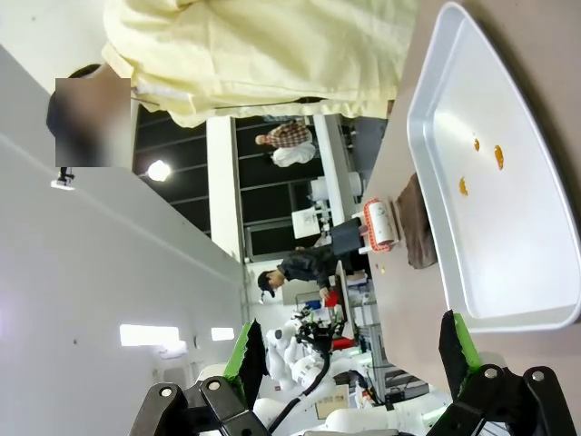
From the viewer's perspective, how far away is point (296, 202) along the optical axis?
6.949 meters

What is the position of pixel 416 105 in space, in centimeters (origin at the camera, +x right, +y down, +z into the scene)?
(20.7, -19.4, 47.5)

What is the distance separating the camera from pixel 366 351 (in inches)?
91.16

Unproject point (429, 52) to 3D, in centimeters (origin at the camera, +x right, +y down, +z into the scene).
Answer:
(19.4, -23.6, 37.4)

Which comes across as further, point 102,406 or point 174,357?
point 174,357

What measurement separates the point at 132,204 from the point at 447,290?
3.018m

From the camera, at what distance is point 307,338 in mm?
1175

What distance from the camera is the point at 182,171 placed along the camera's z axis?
6569 millimetres

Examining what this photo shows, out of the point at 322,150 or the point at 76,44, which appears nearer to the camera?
the point at 322,150

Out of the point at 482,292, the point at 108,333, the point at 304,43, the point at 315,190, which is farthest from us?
the point at 315,190

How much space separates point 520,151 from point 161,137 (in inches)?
285.57

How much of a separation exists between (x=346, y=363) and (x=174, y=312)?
1.988 meters

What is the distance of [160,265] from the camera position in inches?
129.90

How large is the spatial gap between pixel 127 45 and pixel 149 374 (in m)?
2.749

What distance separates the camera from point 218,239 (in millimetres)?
6360

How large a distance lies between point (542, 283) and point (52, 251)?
2279 millimetres

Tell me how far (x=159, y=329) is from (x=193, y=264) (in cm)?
141.5

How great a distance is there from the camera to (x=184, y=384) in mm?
3192

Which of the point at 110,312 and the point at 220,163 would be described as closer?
the point at 110,312

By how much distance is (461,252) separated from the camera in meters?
0.442

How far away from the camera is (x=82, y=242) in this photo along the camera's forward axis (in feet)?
6.810

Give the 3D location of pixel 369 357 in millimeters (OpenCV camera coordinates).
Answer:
(619, 950, 2256)

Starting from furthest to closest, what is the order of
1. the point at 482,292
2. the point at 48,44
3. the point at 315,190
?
the point at 315,190, the point at 48,44, the point at 482,292
